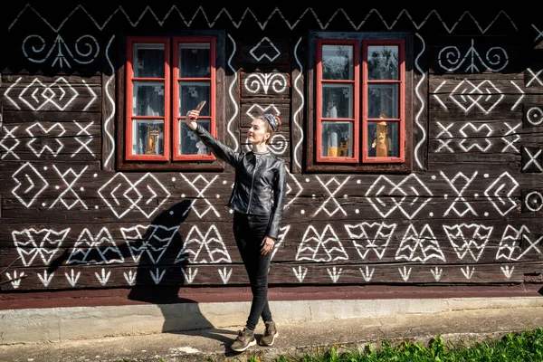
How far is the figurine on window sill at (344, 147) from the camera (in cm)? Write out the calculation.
Opposite edges: (343, 136), (344, 156)
Physical size ≈ 21.5 cm
Size in pixels = sqrt((344 - 343)^2 + (156 - 136)^2) = 20 px
Focal length ≈ 560 px
Distance = focal length * physical size / size in pixels = 560 * 21.5 / 20 = 602.0 cm
